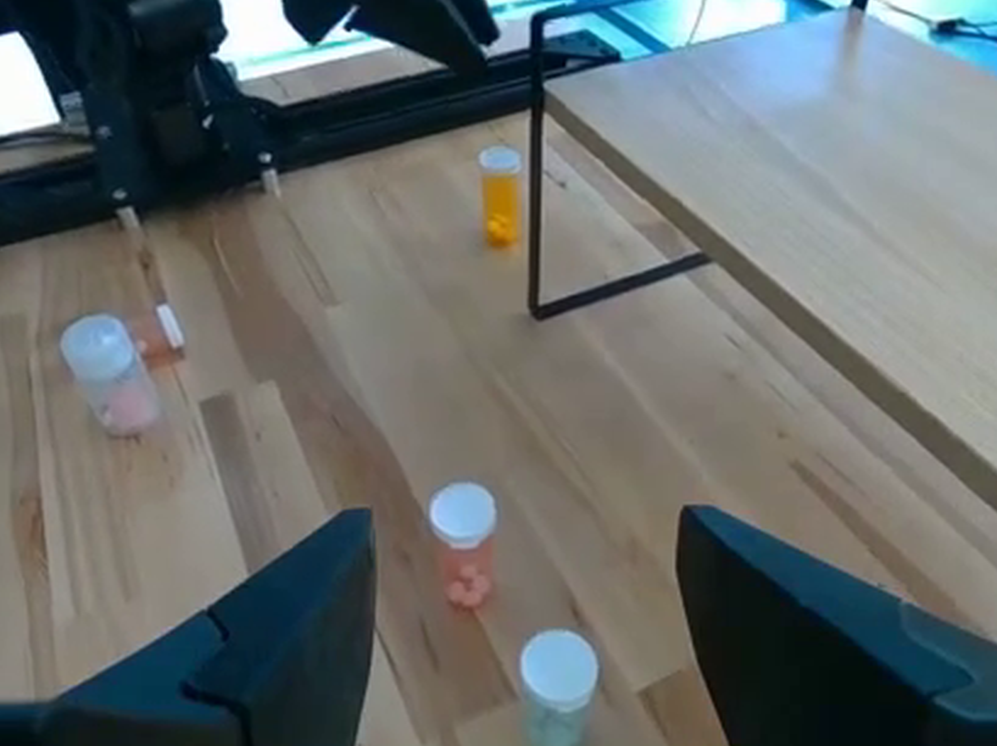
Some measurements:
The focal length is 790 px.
Relative to where the hand is now, is the white cap located at (559, 666) left or right? Right.
Is the gripper going to be short of the white cap located at (559, 666) even after moving 62 millimetres in the direction it points? Answer yes or no. Yes.
To get the white cap located at (559, 666) straight ahead of the gripper, up or down in its camera view? Down.
